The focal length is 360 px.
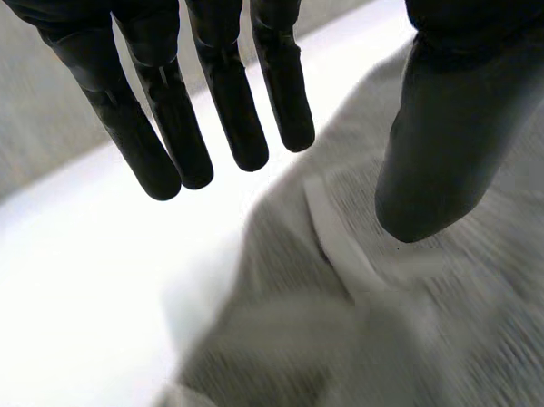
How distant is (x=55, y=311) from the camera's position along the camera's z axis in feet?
1.00

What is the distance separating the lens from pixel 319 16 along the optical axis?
74.7cm

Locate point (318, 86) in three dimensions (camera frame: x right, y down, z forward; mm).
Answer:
(65, -165, 502)

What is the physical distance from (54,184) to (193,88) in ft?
1.00

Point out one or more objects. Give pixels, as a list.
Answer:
- towel (385,332)

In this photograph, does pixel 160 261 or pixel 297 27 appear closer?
pixel 160 261

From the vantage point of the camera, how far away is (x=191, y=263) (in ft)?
0.95

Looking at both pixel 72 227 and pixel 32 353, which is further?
pixel 72 227

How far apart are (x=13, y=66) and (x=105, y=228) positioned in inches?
14.93

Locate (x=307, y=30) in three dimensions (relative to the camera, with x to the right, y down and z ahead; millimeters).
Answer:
(74, -362, 746)

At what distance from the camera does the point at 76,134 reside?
0.64 m

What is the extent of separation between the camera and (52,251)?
39.5 cm

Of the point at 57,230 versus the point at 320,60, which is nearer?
the point at 57,230

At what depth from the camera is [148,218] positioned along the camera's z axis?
1.225ft

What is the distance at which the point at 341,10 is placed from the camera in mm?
761

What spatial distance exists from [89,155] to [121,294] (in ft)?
1.45

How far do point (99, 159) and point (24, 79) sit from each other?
0.17m

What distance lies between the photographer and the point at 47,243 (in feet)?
1.36
